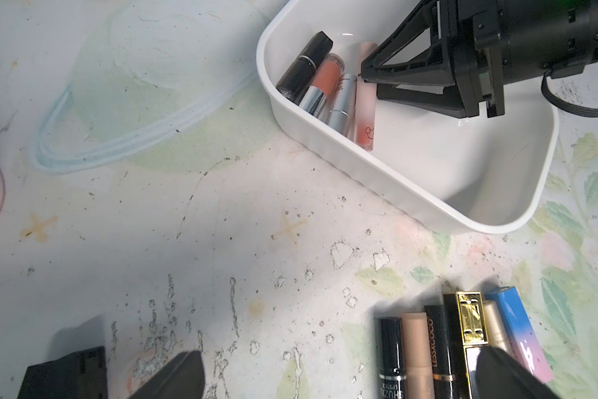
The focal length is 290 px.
[request] how far away is the storage box at pixel 478,161 from the camera in this shot
[reply] 12.0in.
[request] Q: lateral offset of the storage box at pixel 478,161 from the end effector's fingertips.
[reply] 5.7in to the right.
